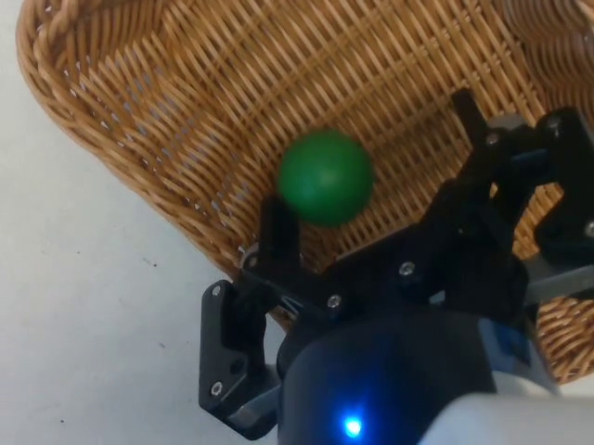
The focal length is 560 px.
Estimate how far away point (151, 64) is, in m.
0.250
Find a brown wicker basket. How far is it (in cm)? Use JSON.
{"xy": [188, 95], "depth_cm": 26.1}
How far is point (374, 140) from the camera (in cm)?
27.7
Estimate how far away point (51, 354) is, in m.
0.380
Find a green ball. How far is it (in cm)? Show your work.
Pixel: (327, 169)
Edge pixels: (293, 142), (358, 212)
Apparent size = √((358 − 293)² + (212 − 142)²) = 96 px
True size ≈ 4.4 cm
Distance from the camera = focal length × true size ÷ apparent size = 560 × 4.4 ÷ 96 = 25.7 cm
